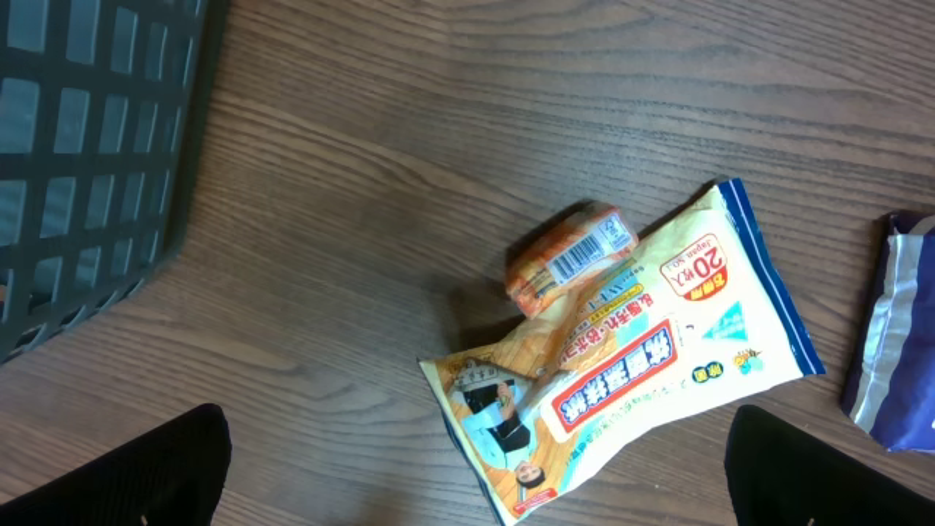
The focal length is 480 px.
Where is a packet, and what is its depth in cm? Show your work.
Location: (645, 349)
Edge pixels: (450, 434), (777, 274)
Apparent size = √((777 - 450)² + (434 - 274)²) = 364 px
Actual size ≈ 21.9 cm
Depth = focal length × actual size / apparent size = 480 × 21.9 / 364 = 28.9 cm
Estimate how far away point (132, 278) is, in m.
0.27
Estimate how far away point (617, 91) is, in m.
0.28
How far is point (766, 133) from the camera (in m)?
0.28
